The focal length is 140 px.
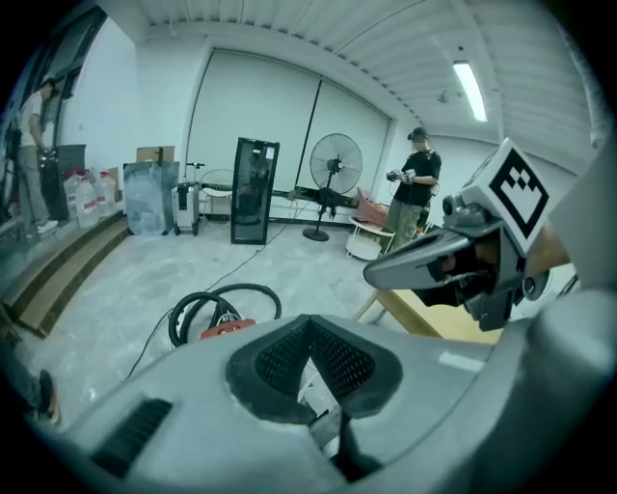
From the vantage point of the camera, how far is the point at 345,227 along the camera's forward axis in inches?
118.84

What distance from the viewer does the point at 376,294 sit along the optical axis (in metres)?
0.698

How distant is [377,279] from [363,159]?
3.264 m

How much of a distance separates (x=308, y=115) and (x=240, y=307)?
275.0 centimetres

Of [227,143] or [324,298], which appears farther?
[227,143]

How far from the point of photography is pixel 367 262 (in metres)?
1.759

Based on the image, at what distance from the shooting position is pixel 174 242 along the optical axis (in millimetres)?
1217

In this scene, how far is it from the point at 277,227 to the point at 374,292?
1.784m

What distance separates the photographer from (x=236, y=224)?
4.644ft

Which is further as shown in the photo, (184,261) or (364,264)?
(364,264)

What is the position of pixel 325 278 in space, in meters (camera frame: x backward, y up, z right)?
(-1.317, -0.325, 0.161)

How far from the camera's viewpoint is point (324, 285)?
4.016ft

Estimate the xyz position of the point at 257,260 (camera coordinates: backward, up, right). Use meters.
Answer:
(-1.338, -0.160, -0.476)

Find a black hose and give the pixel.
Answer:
(221, 301)

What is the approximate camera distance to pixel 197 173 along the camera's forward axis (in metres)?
1.709

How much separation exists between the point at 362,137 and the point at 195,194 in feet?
9.894

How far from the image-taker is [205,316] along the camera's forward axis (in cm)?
70.2

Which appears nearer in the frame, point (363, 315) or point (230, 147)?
point (363, 315)
